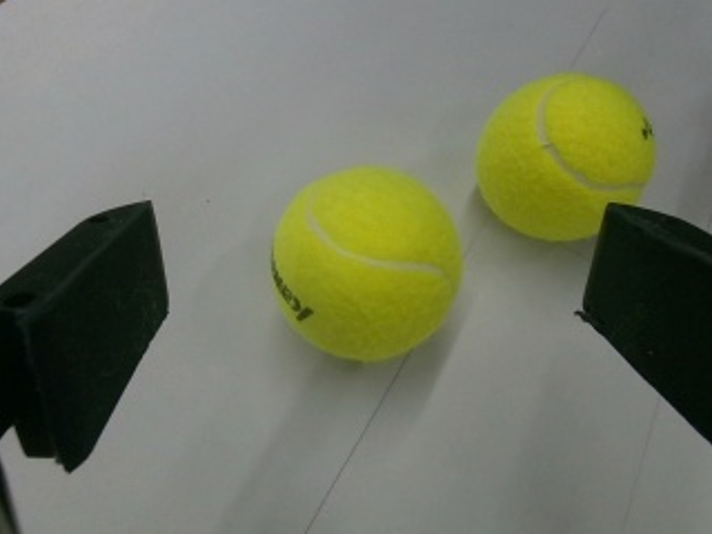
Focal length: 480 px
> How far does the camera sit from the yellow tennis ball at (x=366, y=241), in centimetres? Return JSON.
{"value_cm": 14.0}
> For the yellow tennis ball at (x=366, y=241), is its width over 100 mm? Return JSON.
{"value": false}
